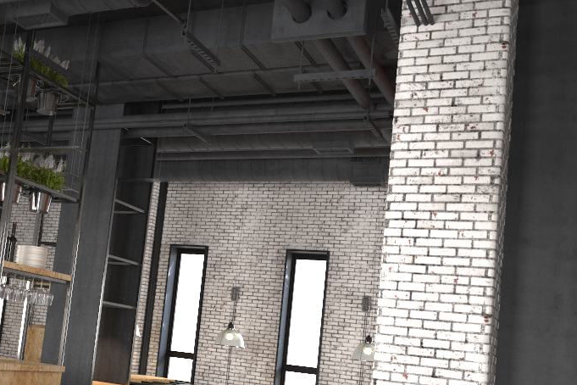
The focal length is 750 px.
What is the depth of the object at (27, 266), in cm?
818.1
